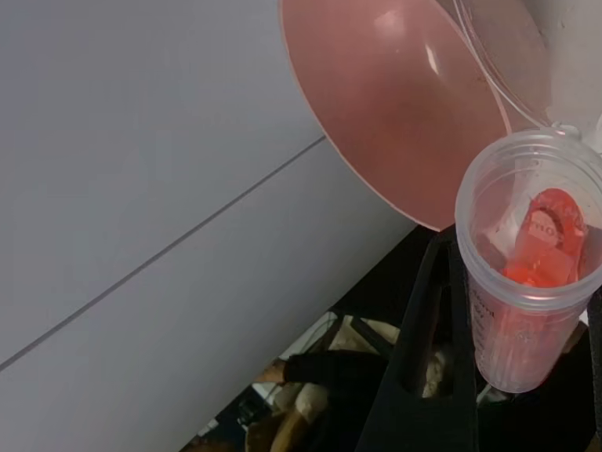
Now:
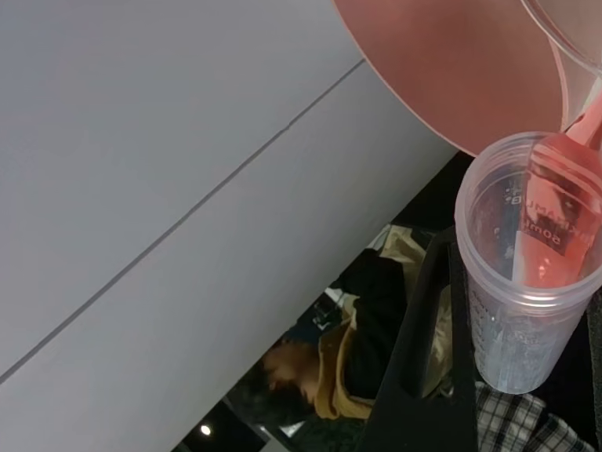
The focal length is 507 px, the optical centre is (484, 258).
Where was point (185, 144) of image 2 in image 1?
[126, 208]
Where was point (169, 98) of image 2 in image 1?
[117, 160]
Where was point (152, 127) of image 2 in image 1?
[94, 188]
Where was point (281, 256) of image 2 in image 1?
[214, 335]
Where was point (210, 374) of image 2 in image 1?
out of view
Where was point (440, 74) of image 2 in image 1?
[395, 150]
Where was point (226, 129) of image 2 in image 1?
[172, 196]
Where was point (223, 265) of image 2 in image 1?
[149, 342]
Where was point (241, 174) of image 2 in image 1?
[181, 244]
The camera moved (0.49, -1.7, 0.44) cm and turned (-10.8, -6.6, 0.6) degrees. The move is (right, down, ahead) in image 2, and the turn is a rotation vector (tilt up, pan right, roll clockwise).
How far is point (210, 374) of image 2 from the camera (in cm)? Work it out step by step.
In image 1: out of view, so can't triangulate
Estimated depth ≈ 60.9 cm
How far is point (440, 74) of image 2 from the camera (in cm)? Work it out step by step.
In image 1: (395, 150)
Lens distortion: small
With the camera's turn undone = (395, 150) rotated by (10.8, 6.6, -0.6) degrees = (449, 48)
Parallax in y = 48 − 74 = -26 px
Pixels from centre = 48 − 258 = -210 px
Depth = (focal length × move down − pixels from centre × move ahead) / parallax = (507 × (-1.7) − (-210) × 0.44) / (-26) = (-861.9 − (-92.4)) / (-26) = -769.5 / (-26) = 29.6 cm
